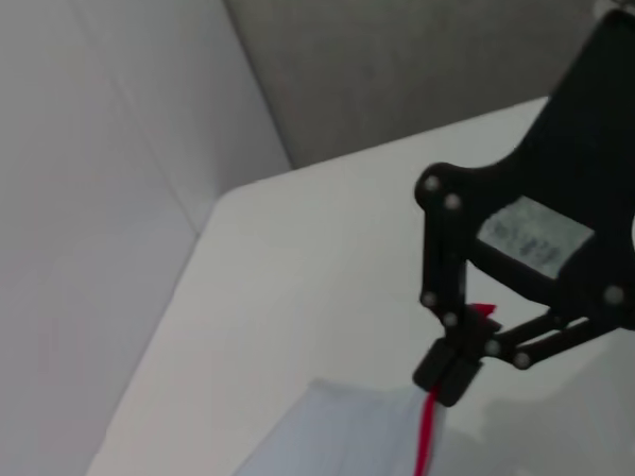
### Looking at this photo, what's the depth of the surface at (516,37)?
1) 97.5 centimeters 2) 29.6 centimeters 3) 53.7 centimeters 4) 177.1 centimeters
3

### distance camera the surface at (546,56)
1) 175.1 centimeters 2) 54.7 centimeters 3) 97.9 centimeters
2

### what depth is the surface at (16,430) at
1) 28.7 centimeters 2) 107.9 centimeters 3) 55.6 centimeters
1

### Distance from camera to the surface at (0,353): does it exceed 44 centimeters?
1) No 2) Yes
1

